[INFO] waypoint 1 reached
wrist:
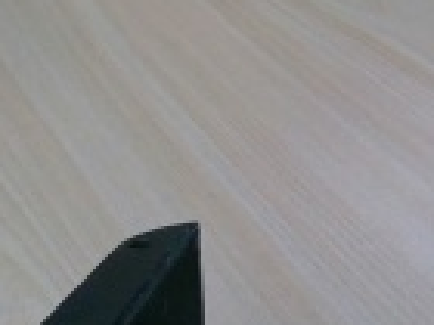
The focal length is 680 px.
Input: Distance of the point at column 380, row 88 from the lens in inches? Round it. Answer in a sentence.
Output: From the lens, the point at column 380, row 88 is about 9 inches away.
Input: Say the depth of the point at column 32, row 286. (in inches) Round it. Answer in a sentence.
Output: The point at column 32, row 286 sits 8 inches from the camera.
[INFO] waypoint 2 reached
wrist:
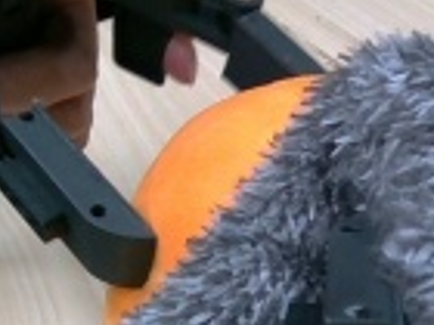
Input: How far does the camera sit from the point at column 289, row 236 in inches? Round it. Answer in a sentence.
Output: The point at column 289, row 236 appears at a camera distance of 3 inches.
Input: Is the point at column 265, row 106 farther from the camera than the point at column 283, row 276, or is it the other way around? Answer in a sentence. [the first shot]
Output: Of the point at column 265, row 106 and the point at column 283, row 276, the camera is farther from the point at column 265, row 106.
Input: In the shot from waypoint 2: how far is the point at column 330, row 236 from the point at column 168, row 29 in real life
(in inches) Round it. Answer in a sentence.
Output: The point at column 330, row 236 lies at a distance from the point at column 168, row 29 of about 5 inches.
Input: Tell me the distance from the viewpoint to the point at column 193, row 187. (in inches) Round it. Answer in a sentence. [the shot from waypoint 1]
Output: The distance between the lens and the point at column 193, row 187 is 8 inches.
